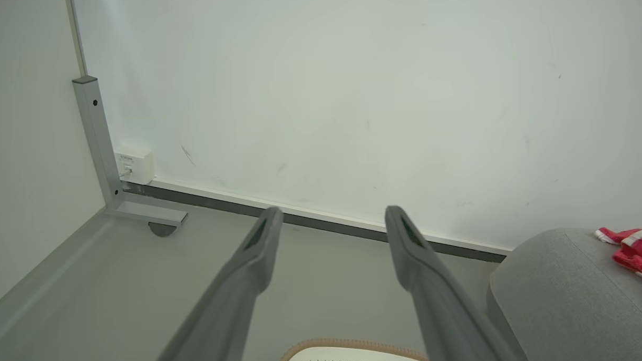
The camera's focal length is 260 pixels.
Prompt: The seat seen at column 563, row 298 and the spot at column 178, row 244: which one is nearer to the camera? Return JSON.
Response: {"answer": "seat seen at column 563, row 298"}

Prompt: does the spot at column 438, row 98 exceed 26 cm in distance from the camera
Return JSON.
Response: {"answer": true}

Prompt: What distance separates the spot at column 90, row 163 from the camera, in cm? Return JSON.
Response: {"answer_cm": 55.6}

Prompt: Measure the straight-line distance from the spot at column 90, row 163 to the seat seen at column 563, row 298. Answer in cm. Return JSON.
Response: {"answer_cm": 101.1}

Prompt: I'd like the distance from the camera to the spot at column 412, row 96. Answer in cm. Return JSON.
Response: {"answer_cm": 62.7}

